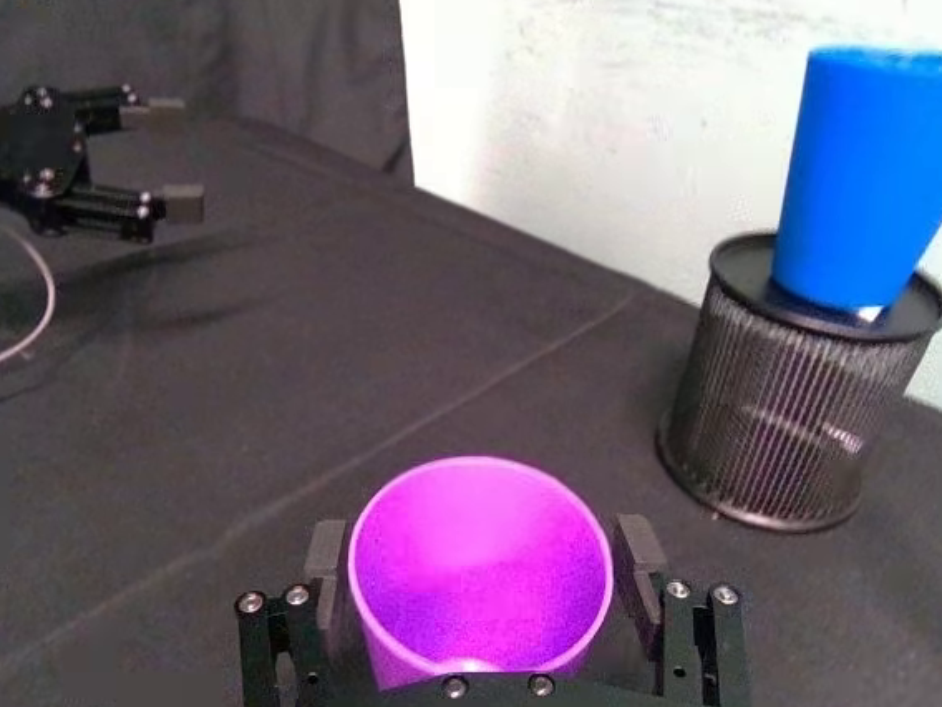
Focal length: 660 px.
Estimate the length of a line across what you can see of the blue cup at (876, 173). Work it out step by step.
Real size ≈ 9.1 cm
Opposite edges: (853, 310), (898, 51)
Size in pixels = √((898 − 853)² + (310 − 51)²) = 263 px
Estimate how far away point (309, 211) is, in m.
0.550
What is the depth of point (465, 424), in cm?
32.3
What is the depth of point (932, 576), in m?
0.250
